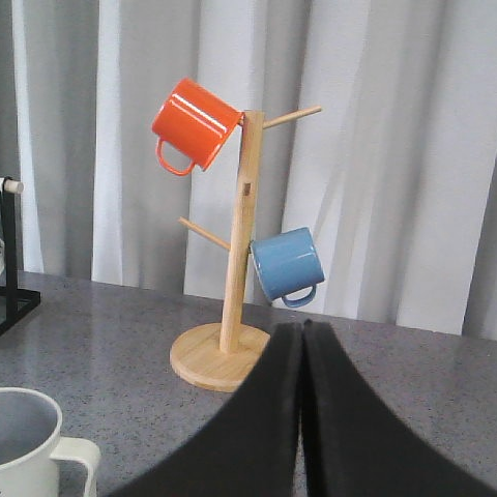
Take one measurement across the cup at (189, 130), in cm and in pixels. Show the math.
Real size ≈ 6.8 cm
Edge pixels: (159, 111), (218, 150)
Apparent size = sqrt((218 - 159)^2 + (150 - 111)^2) = 71 px
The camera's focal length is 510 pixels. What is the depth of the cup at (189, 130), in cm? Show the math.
Depth = focal length * real size / apparent size = 510 * 6.8 / 71 = 48.8 cm
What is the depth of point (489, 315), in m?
0.733
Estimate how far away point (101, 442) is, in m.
0.452
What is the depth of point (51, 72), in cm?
68.0
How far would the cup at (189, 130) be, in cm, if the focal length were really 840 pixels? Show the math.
Depth = focal length * real size / apparent size = 840 * 6.8 / 71 = 80.5 cm
